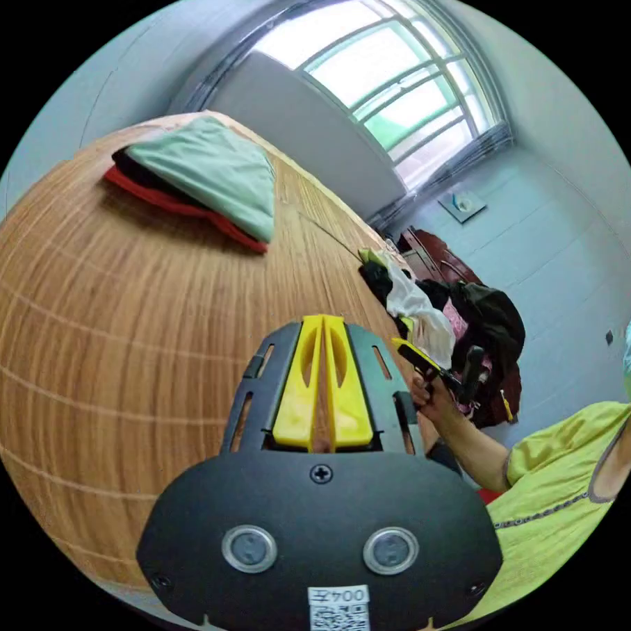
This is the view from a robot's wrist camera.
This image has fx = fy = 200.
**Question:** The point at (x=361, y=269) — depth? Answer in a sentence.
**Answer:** The point at (x=361, y=269) sits 790 mm from the camera.

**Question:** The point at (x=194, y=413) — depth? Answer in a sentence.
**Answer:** The point at (x=194, y=413) sits 158 mm from the camera.

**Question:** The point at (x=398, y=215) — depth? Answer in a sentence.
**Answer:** The point at (x=398, y=215) sits 2477 mm from the camera.

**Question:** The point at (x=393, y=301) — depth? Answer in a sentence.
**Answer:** The point at (x=393, y=301) sits 757 mm from the camera.

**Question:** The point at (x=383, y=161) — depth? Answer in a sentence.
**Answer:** The point at (x=383, y=161) sits 1845 mm from the camera.

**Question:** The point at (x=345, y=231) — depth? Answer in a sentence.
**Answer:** The point at (x=345, y=231) sits 989 mm from the camera.

